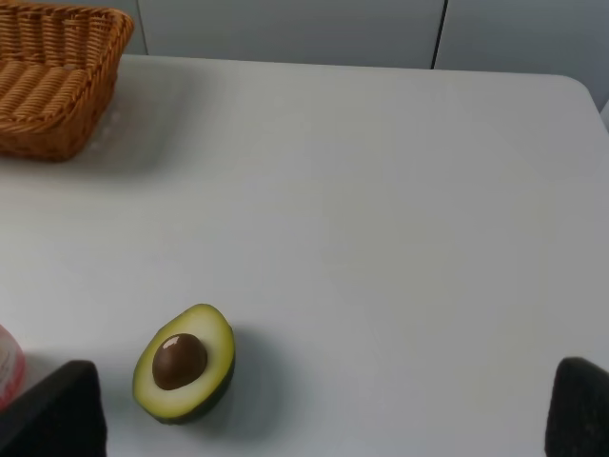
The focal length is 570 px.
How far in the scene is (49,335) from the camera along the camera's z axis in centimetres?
41.7

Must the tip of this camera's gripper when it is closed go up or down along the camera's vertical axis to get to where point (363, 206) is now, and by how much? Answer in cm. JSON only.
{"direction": "up", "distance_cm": 5.4}

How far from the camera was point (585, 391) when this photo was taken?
0.103 m

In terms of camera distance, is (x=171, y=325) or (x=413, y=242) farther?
(x=413, y=242)

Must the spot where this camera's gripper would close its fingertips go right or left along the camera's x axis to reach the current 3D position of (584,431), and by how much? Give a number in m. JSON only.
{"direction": "right", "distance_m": 0.046}

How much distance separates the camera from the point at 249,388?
39.4cm

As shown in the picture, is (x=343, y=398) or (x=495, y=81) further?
(x=495, y=81)

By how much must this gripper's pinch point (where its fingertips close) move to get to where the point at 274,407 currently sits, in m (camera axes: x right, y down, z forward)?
(-0.023, 0.087, 0.267)

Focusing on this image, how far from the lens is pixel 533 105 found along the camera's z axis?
620 mm

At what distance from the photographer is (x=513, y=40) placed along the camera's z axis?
0.743m

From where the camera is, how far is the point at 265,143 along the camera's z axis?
56.6 centimetres

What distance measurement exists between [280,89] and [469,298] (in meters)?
0.314

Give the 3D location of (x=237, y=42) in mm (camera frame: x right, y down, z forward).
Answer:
(-87, -254, 772)

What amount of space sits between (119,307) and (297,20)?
0.471 metres

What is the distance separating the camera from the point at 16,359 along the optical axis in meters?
0.383

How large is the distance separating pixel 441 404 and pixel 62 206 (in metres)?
0.350

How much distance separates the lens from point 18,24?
1.979ft

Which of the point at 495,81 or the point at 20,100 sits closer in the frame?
the point at 20,100

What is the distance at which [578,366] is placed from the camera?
0.110 metres

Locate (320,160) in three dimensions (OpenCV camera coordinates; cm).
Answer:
(1.7, -6.9, 55.2)

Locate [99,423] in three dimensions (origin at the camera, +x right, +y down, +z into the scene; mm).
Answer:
(-41, 39, 118)

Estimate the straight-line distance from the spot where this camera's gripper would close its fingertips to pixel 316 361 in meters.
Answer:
0.296

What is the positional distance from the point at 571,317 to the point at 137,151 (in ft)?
1.326

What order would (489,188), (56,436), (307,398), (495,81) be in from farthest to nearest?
(495,81) → (489,188) → (307,398) → (56,436)

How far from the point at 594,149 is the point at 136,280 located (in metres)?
0.454

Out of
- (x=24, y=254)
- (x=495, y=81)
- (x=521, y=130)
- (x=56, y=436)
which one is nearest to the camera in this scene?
(x=56, y=436)

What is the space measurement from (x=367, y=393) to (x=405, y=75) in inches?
15.37
